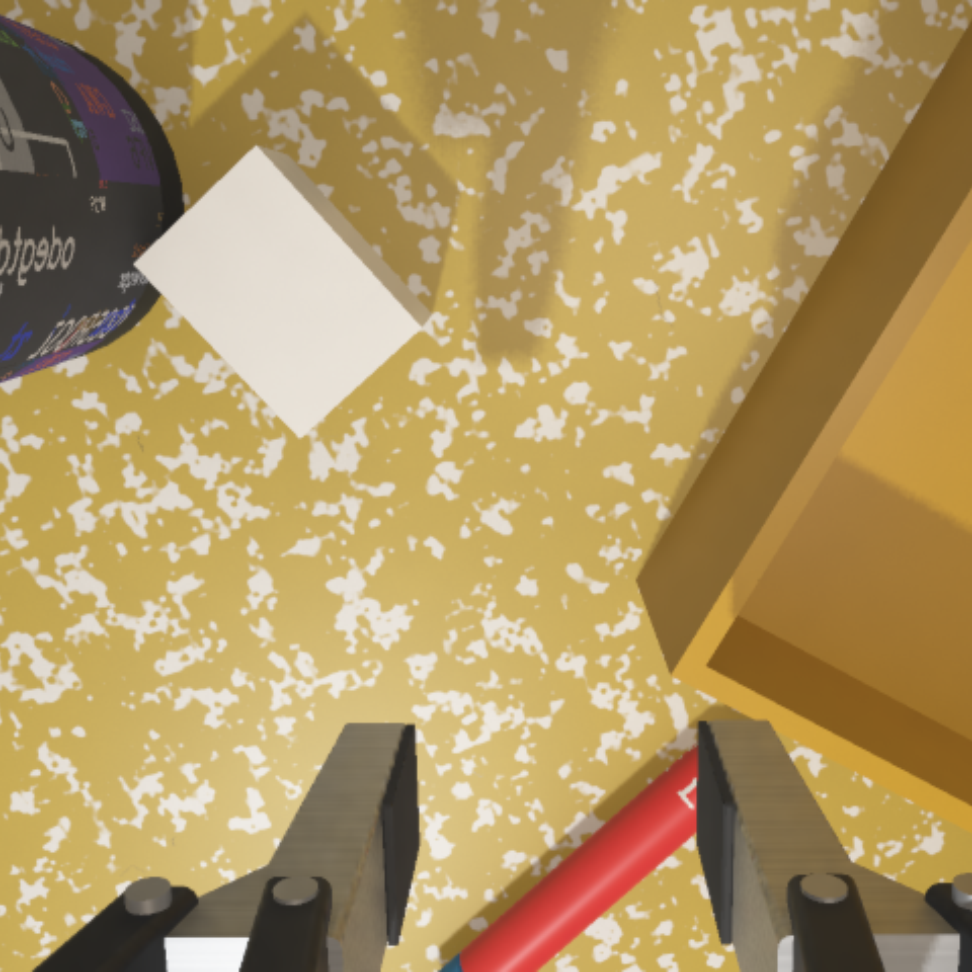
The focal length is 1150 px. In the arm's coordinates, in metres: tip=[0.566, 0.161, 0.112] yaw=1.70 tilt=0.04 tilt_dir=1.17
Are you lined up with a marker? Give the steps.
Marker: at (590, 877)
Going straight down, the gripper lands at: (539, 599)
Offset right in the image ≈ 0.010 m
Offset up in the image ≈ -0.058 m
Image right, in the arm's axes = (cos(yaw), sin(yaw)) = (cos(1.70), sin(1.70)) = (-0.129, 0.992)
Image up, in the arm's axes = (-sin(yaw), cos(yaw)) = (-0.992, -0.129)
Move = offset right · image right + offset up · image up = 0.010 · (-0.129, 0.992) + (-0.058) · (-0.992, -0.129) = (0.056, 0.017) m
Target = tip + move = (0.566, 0.161) + (0.056, 0.017) = (0.622, 0.178) m
Length of the move = √(0.056² + 0.017²) = 0.059 m
Lined up (within 0.02 m)? 0.059 ≥ 0.02, so no
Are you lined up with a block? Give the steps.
Block: at (284, 288)
Going straight down, the gripper lands at: (539, 599)
Offset right in the image ≈ -0.044 m
Offset up in the image ≈ 0.068 m
Image right, in the arm's axes = (cos(yaw), sin(yaw)) = (cos(1.70), sin(1.70)) = (-0.129, 0.992)
Image up, in the arm's axes = (-sin(yaw), cos(yaw)) = (-0.992, -0.129)
Move = offset right · image right + offset up · image up = -0.044 · (-0.129, 0.992) + 0.068 · (-0.992, -0.129) = (-0.062, -0.052) m
Target = tip + move = (0.566, 0.161) + (-0.062, -0.052) = (0.504, 0.109) m
Length of the move = √((-0.062)² + (-0.052)²) = 0.081 m
Lined up (within 0.02 m)? 0.081 ≥ 0.02, so no
